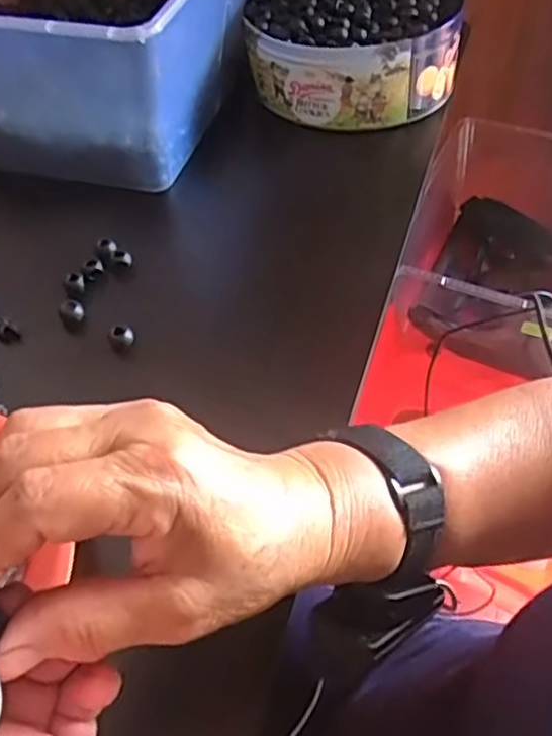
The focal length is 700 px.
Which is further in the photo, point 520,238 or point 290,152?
point 520,238

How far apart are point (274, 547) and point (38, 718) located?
100mm

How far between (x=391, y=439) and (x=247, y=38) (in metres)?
0.428

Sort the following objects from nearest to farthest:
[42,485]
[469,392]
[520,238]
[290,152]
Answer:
[42,485]
[290,152]
[469,392]
[520,238]

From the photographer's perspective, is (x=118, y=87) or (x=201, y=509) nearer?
(x=201, y=509)

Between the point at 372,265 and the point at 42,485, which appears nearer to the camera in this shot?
the point at 42,485

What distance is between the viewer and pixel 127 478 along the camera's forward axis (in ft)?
0.714

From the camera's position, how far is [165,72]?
0.488m

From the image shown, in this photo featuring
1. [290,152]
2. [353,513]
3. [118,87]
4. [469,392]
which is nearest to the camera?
[353,513]

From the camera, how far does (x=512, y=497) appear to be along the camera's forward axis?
319mm

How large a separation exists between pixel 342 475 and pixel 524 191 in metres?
0.775

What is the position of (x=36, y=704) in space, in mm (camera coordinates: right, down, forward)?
(-83, 116, 255)

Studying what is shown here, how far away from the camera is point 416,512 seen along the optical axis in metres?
0.296

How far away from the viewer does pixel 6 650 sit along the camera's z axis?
0.731 ft

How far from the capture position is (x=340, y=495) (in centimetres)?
28.5

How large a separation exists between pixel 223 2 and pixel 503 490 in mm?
464

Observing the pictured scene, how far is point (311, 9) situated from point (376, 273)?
0.257 metres

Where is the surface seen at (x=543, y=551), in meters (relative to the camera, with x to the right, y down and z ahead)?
(0.131, 0.089, 0.351)

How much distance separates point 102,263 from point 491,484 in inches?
12.09

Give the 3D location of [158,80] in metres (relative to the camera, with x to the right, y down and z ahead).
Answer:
(-0.081, -0.200, 0.471)

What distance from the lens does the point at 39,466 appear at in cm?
22.0

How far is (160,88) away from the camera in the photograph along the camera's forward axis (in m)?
0.483

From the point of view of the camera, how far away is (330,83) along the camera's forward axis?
0.563 meters
